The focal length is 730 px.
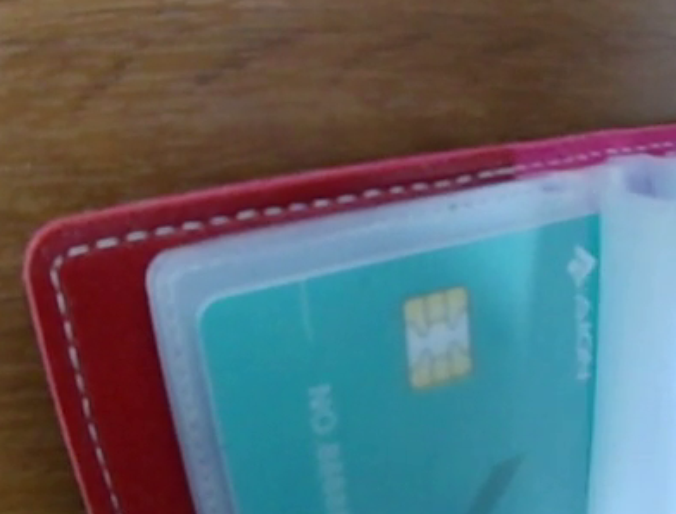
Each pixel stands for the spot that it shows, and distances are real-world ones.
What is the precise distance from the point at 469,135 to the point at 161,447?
0.05 metres

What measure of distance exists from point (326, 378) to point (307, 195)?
18 millimetres

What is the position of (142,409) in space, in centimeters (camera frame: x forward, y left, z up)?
(6.8, 1.9, -1.5)

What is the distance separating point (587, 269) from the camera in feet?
0.27

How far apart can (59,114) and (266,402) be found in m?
0.03

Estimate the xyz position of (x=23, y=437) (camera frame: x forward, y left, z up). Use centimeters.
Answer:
(6.8, 3.3, -1.8)

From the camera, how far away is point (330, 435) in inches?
2.90

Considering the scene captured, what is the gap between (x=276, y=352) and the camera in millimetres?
70

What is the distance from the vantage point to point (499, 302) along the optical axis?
0.257ft

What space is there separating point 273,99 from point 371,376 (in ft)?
0.10

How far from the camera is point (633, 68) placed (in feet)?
0.27

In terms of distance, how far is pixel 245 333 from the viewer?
68mm

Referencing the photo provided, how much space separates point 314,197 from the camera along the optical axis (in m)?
0.07

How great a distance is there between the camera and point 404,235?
0.239 ft

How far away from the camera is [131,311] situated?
66mm

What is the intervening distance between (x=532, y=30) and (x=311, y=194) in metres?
0.03

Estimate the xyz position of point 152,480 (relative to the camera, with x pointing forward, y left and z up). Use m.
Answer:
(0.070, 0.019, -0.022)
